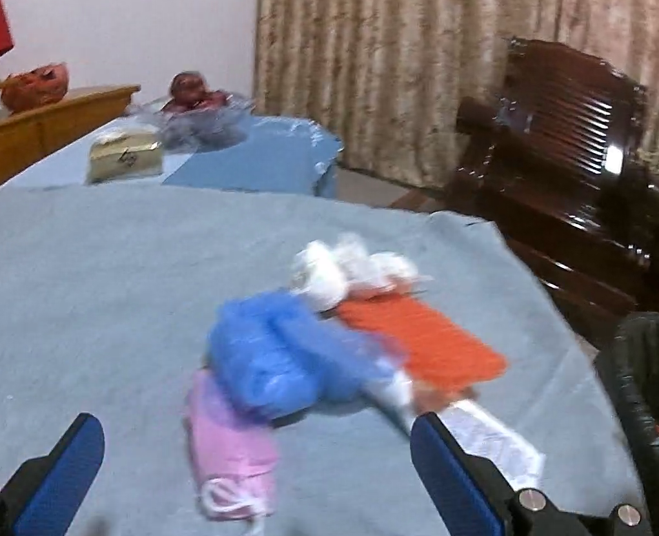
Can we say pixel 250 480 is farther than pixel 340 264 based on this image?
No

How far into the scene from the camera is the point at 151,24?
1581 millimetres

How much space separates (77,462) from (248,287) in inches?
10.46

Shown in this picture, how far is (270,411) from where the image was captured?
20.0 cm

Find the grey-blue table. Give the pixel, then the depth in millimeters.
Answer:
(30, 307), 277 millimeters

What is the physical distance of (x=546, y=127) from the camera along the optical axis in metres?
1.531

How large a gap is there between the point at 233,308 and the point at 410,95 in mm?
2124

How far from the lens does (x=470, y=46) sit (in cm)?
174.5

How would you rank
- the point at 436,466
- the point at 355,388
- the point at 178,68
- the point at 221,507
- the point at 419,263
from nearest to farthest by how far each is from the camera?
the point at 436,466 → the point at 221,507 → the point at 355,388 → the point at 419,263 → the point at 178,68

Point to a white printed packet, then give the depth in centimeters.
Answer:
(493, 443), 22.1 centimeters

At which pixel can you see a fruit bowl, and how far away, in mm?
[197, 107], 697 mm

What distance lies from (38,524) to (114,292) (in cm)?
29.1

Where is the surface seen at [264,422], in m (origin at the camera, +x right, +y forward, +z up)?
(-0.034, 0.203, -0.084)

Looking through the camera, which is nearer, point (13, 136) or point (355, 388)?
point (355, 388)

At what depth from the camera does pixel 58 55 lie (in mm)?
1221

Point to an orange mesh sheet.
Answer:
(422,336)

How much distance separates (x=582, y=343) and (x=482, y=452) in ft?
4.138

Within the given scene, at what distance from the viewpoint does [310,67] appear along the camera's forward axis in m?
2.210

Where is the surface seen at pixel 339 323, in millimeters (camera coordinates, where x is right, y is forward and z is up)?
(8, 308, -43)

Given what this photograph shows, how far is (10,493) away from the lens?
0.173 ft

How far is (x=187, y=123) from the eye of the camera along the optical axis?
65.2cm

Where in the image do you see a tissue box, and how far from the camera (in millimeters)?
[126, 155], 530 millimeters

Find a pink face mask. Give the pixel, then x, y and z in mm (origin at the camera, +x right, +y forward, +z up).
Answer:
[232, 457], at (-47, 178, -95)
